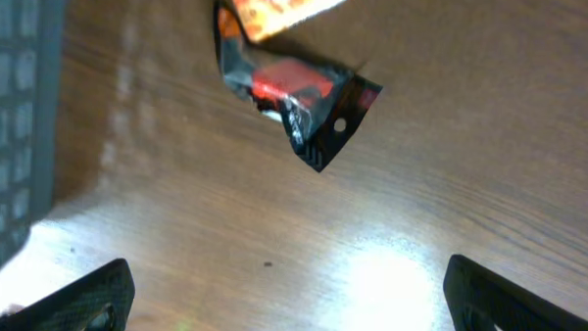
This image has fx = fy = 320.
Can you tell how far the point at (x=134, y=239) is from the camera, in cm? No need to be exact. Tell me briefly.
Around 32 cm.

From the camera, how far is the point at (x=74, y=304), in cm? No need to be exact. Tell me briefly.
7 cm from the camera.

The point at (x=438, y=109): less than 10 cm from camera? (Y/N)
N

